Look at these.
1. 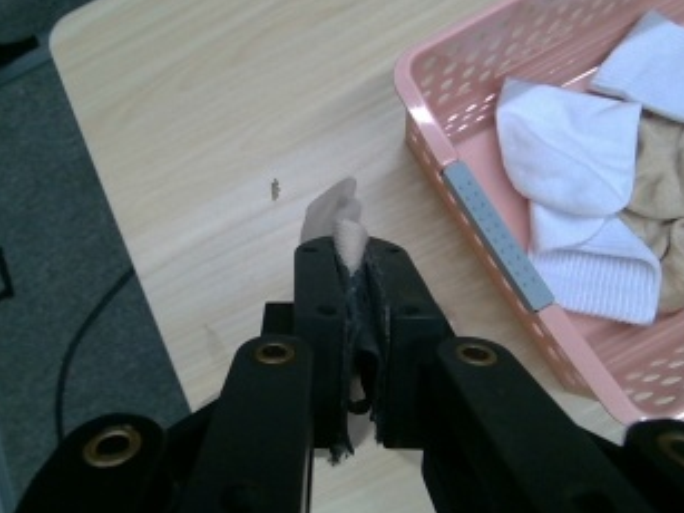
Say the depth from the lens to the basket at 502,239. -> 23.0 centimeters
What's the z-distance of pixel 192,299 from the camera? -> 31.8 centimeters
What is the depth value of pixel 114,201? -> 33.7 centimeters
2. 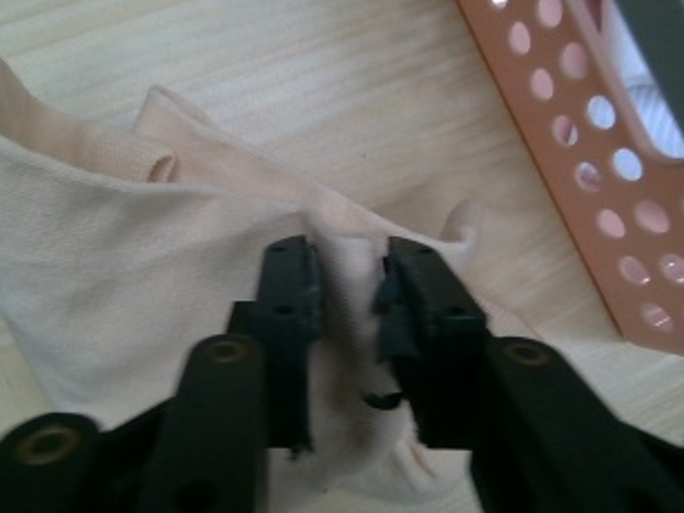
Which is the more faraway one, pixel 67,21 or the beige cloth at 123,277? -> pixel 67,21
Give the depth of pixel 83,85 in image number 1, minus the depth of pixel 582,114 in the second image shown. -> 22.4 centimeters
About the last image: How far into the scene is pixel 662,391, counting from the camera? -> 17.2 centimeters
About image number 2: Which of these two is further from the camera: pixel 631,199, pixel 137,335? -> pixel 631,199
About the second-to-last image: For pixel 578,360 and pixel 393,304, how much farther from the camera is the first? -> 13.1 centimeters
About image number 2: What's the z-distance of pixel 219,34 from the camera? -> 15.4 centimeters
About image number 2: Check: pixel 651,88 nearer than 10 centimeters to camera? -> no
